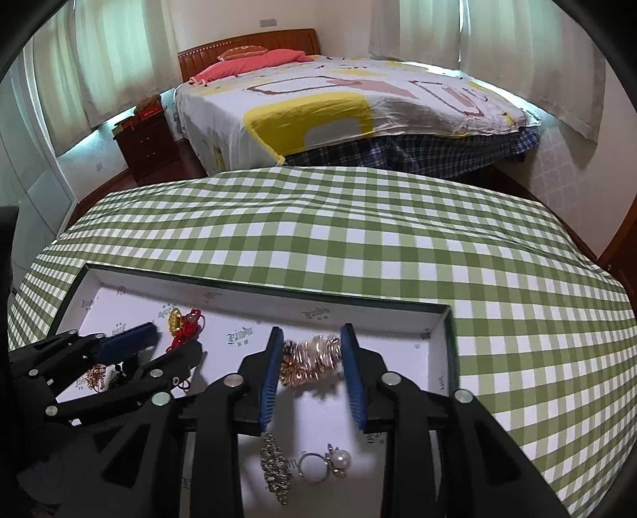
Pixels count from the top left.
Q1. Could you tell me how far apart the spot at (270,429) and the spot at (483,401) really are, in inches?
A1. 5.4 inches

Q2. camera to the spot at (440,345) distance pls
I need it in inches.
A2. 4.8 inches

Q3. is the camera less than 10 inches away from the spot at (199,320)
Write 1 for yes and 0 for no.
A3. 1

Q4. Looking at this photo, is the spot at (214,252) or the spot at (328,150) farther from where the picture was taken?
A4. The spot at (328,150)

Q5. What's the camera's distance to the spot at (270,429), in inches?
A5. 4.7 inches

Q6. Which is farther from the spot the photo was taken from, the spot at (483,401) or the spot at (408,124)?
A6. The spot at (408,124)

Q7. how far away is the spot at (328,150) from the spot at (199,320)
I need it in inches.
A7. 13.0 inches

